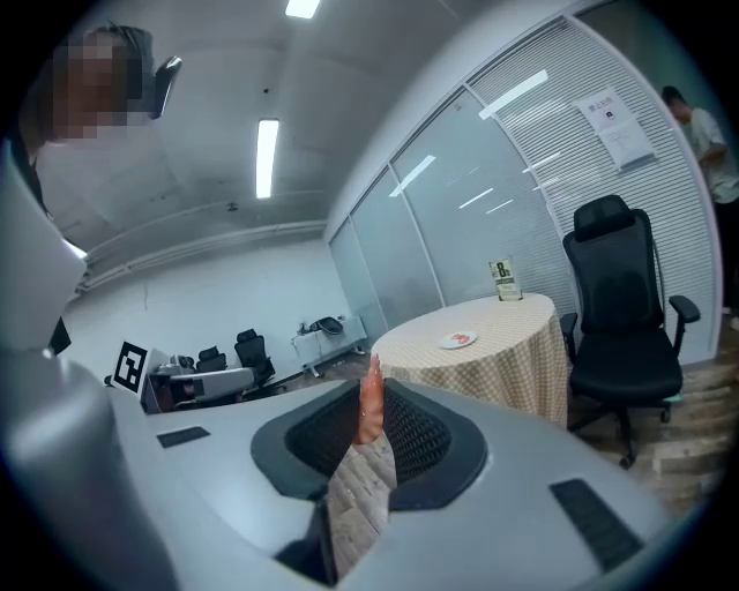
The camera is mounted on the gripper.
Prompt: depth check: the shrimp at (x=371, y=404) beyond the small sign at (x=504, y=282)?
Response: No

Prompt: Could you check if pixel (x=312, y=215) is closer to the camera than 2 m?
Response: No

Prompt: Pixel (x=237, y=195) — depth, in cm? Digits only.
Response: 234.3

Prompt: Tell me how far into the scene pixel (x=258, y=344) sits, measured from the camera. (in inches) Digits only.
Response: 96.8

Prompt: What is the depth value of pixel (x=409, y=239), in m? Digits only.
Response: 1.798

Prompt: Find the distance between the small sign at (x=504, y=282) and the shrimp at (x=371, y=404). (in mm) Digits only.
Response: 1093

